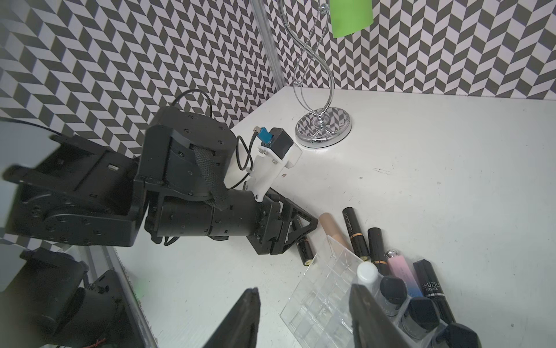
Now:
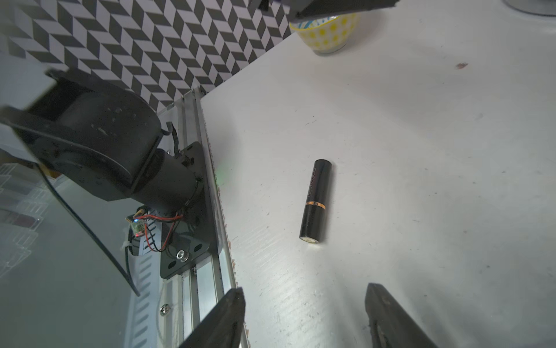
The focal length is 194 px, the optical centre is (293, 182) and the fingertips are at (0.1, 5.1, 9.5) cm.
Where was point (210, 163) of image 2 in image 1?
[126, 283]
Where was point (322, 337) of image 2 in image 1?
out of view
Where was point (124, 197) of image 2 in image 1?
[44, 343]
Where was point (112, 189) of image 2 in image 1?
[38, 339]
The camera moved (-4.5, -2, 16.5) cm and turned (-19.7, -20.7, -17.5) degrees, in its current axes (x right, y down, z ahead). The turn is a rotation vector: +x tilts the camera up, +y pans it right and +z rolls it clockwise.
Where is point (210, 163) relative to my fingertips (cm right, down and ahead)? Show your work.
Match in image 1: (126, 283)
Lens distortion: small
Without the rotation = (126, 283) rotated by (19.7, 20.7, 17.5) degrees = (221, 167)
Disparity in x = 221 - 210 = 11 px
Pixels from centre = 221 - 293 = -72 px
Depth = (focal length × move right - pixels from centre × move ahead) / disparity = (194 × (-4.5) - (-72) × 16.5) / 11 = (-873 - (-1188)) / 11 = 315 / 11 = 28.6 cm
Right of the camera = (x - centre x) × depth / focal length = (210 - 293) × 28.6 / 194 = -12.2 cm
Down from the camera = (y - centre y) × depth / focal length = (163 - 182) × 28.6 / 194 = -2.8 cm
Offset = (right, down, depth) - fingertips = (-12.2, -2.8, 28.6) - (0.1, 5.1, 9.5) = (-12.3, -7.9, 19.1) cm
Between the fingers? no
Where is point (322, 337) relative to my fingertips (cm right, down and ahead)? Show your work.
Match in image 1: out of view, so can't triangulate
Estimated depth ≈ 14.8 cm
Right of the camera ≈ 2.2 cm
Down from the camera ≈ 11.0 cm
Offset = (right, down, depth) - fingertips = (2.2, 11.0, 14.8) - (0.1, 5.1, 9.5) = (2.1, 5.9, 5.3) cm
Between the fingers? no
